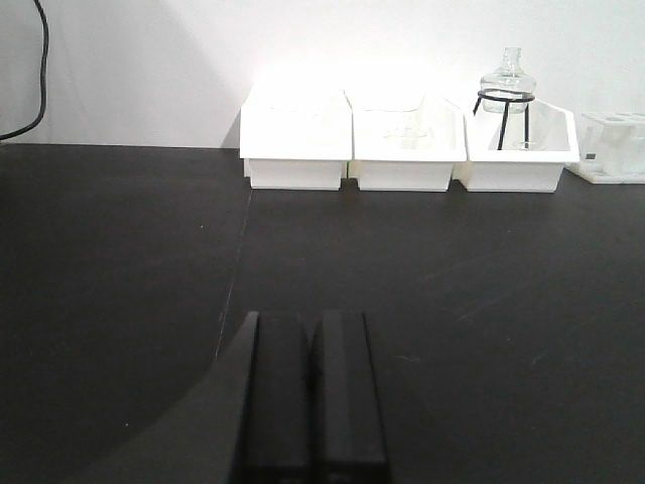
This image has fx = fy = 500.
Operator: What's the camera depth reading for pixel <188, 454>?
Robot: Roughly 2.6 inches
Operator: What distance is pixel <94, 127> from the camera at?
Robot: Roughly 34.1 inches
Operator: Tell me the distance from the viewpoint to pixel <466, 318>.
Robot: Roughly 17.2 inches
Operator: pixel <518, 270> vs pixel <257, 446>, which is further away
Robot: Pixel <518, 270>
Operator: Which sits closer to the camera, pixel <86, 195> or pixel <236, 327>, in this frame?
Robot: Pixel <236, 327>
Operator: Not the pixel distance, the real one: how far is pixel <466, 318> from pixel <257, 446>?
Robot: Roughly 15.4 inches
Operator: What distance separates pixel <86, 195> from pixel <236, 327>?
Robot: Roughly 14.4 inches
